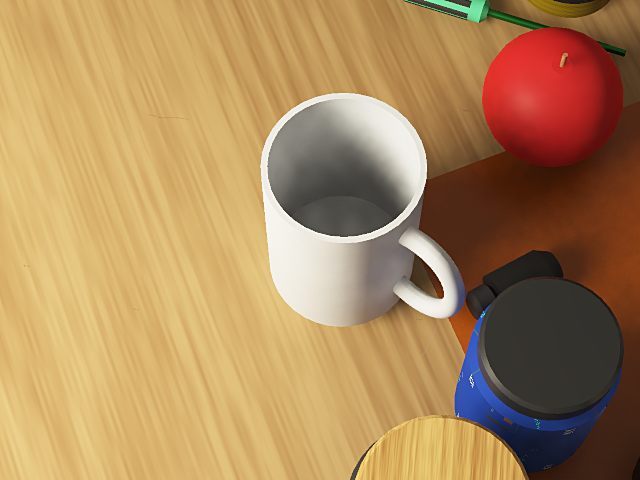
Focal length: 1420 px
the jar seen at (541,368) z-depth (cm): 61.6
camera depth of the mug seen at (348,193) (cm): 75.6
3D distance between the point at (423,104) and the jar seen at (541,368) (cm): 21.8
